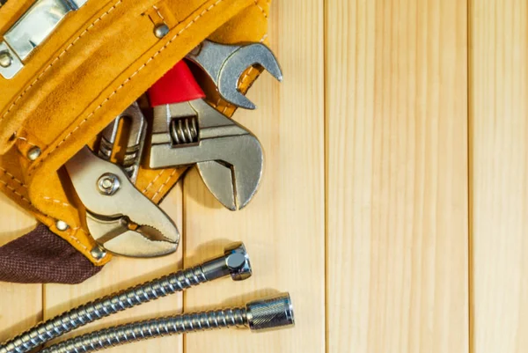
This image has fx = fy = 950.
Would a ruler show the second adjustable wrench at 204,141 as wider than 3 cm?
a. Yes
b. No
-> a
Could a parallel gripper set to 0.91 cm close around the chrome hose nut at 230,264?
a. Yes
b. No
-> b
Figure out the length of the chrome hose nut at 230,264.
a. 3 cm
b. 5 cm
-> a
Estimate the camera's range to the chrome hose nut at 230,264.
a. 64 cm
b. 191 cm
c. 133 cm
d. 92 cm
-> a
